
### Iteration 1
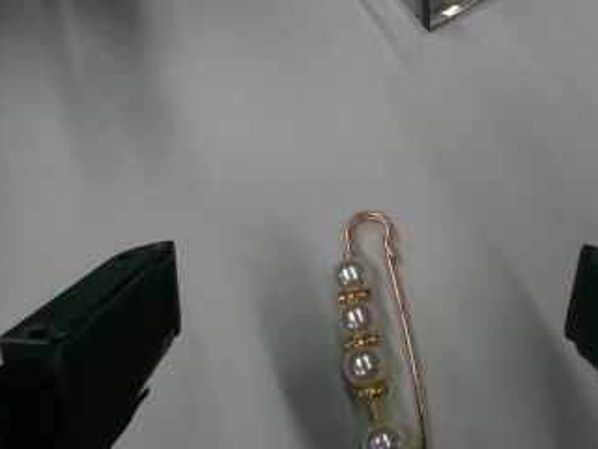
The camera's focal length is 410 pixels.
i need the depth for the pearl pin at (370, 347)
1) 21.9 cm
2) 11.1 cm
2) 11.1 cm

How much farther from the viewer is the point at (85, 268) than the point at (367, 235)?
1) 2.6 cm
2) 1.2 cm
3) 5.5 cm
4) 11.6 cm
1) 2.6 cm

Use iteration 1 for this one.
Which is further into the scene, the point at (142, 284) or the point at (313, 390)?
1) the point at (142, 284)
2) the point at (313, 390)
2) the point at (313, 390)


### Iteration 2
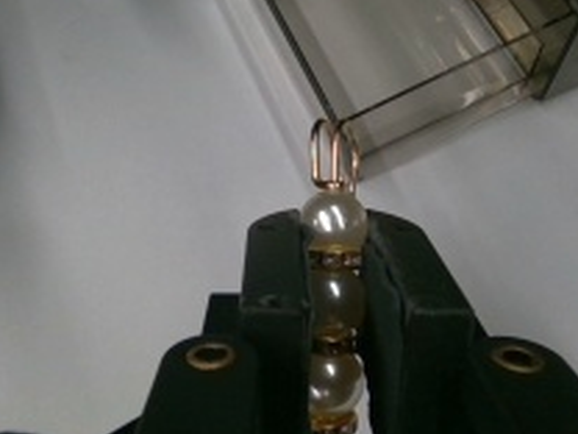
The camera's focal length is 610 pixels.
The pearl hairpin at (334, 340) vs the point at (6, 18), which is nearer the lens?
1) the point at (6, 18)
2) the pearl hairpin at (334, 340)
2) the pearl hairpin at (334, 340)


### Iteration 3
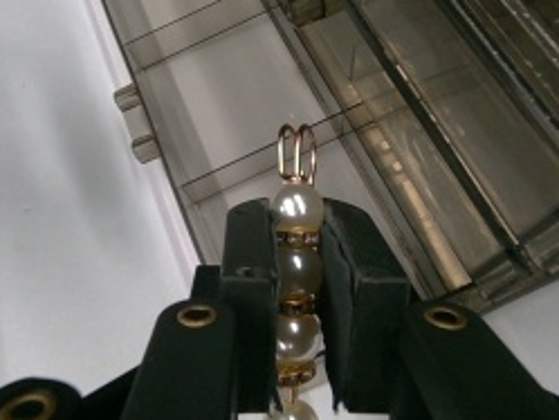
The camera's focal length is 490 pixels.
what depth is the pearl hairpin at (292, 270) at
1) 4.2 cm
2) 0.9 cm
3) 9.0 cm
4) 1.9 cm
3) 9.0 cm

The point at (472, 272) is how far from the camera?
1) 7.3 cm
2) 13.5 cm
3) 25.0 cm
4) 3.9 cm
2) 13.5 cm

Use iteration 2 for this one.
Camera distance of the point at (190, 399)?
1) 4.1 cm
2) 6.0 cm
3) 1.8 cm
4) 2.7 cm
2) 6.0 cm

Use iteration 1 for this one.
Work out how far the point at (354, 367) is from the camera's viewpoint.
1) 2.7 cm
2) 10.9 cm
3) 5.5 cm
2) 10.9 cm


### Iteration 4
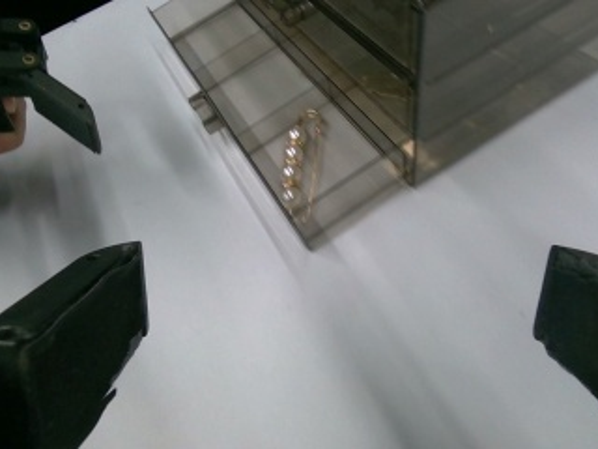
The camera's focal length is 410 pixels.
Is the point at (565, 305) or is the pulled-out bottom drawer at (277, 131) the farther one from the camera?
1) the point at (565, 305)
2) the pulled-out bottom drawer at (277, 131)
2) the pulled-out bottom drawer at (277, 131)

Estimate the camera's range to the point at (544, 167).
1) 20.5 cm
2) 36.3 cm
1) 20.5 cm

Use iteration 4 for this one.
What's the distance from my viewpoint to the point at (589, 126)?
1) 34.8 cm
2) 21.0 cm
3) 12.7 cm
2) 21.0 cm

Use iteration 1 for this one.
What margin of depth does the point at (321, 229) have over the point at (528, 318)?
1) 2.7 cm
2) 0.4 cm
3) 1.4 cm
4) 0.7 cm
1) 2.7 cm

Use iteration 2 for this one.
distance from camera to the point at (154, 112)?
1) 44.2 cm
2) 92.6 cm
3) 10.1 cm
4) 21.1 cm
4) 21.1 cm

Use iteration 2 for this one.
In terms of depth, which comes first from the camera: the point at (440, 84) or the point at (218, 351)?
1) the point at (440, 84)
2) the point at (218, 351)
2) the point at (218, 351)

